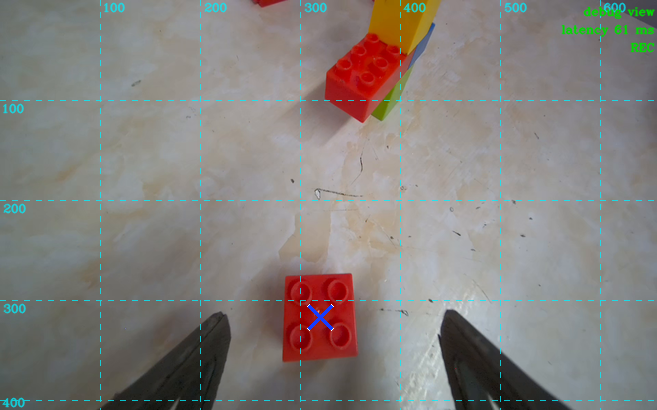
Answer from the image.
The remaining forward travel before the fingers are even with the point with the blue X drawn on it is 6 mm.
